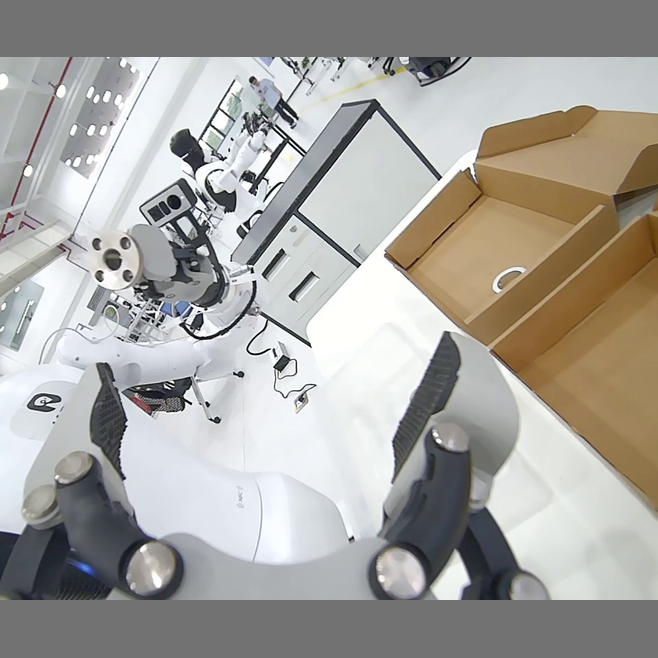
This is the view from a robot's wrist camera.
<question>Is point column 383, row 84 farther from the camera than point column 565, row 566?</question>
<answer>Yes.</answer>
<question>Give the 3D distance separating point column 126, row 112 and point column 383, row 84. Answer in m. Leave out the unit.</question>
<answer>4.07</answer>
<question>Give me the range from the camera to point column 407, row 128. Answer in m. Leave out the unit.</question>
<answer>3.02</answer>
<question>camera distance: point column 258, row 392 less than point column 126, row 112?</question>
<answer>Yes.</answer>
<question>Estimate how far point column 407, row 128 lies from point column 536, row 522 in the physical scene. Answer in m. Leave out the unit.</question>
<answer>3.33</answer>
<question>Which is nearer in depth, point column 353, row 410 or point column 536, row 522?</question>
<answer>point column 536, row 522</answer>
